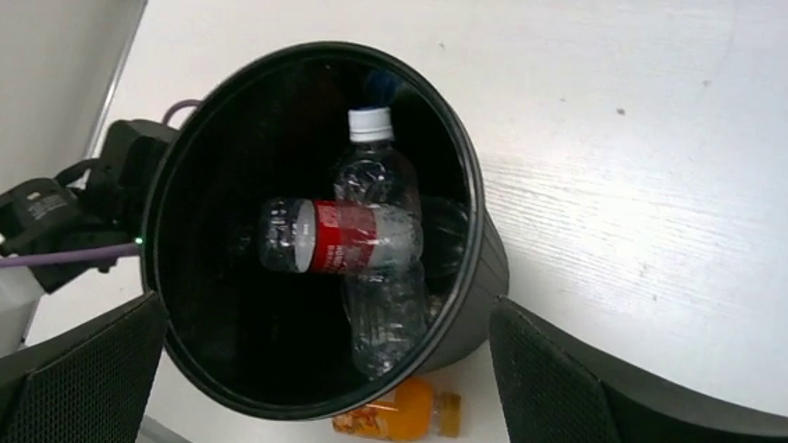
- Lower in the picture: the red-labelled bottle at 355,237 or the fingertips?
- the fingertips
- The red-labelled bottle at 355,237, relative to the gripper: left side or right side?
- right
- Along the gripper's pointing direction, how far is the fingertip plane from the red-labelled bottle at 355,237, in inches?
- about 7.7 in
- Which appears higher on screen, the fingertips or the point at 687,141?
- the point at 687,141
